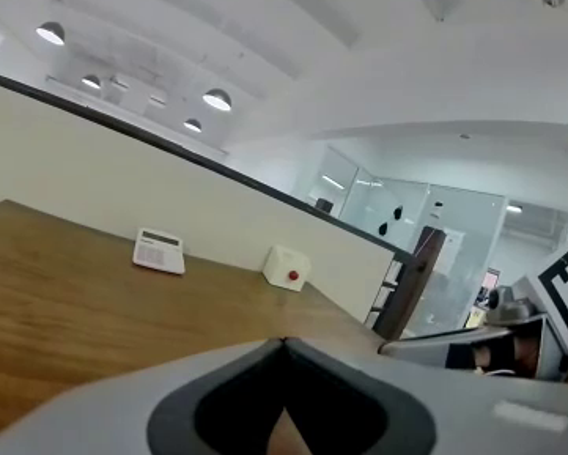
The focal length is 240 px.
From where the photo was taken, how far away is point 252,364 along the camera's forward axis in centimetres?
8.2

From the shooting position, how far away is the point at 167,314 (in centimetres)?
35.5

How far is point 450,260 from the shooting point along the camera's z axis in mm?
3049

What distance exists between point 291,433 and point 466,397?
0.840ft

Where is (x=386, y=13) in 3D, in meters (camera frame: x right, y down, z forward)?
(1.244, -2.601, 2.156)

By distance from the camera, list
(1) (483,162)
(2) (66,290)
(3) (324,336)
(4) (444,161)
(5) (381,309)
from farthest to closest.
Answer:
(4) (444,161), (1) (483,162), (5) (381,309), (3) (324,336), (2) (66,290)

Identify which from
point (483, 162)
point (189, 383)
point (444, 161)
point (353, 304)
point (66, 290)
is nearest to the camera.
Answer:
point (189, 383)

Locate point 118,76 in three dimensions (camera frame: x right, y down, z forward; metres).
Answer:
(-3.709, -3.382, 4.146)

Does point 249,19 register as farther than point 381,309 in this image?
Yes

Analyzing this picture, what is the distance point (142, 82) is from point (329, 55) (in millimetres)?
4206

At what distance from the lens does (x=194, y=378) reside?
68 millimetres

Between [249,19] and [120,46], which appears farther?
[120,46]

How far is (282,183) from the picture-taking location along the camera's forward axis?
12.890ft

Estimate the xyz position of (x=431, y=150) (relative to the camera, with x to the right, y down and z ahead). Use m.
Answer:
(2.378, -1.237, 3.357)

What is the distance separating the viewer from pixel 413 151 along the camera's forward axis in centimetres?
364.8

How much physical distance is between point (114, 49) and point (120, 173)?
556.4cm

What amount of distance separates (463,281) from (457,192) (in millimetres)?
1348

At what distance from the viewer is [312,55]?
10.881ft

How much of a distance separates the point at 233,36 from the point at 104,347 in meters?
4.457

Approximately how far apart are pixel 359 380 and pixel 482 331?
0.541ft

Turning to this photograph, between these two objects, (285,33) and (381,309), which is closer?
(381,309)

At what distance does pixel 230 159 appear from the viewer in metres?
5.575

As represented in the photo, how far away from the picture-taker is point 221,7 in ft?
8.732
